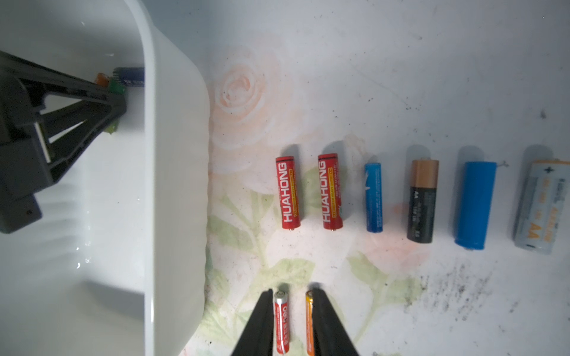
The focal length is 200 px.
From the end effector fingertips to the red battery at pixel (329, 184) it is 67 mm.
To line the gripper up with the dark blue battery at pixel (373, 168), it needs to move 55 mm right.
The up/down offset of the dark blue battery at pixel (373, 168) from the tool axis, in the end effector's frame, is 38 mm up.
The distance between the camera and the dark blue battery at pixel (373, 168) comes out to 128 mm.
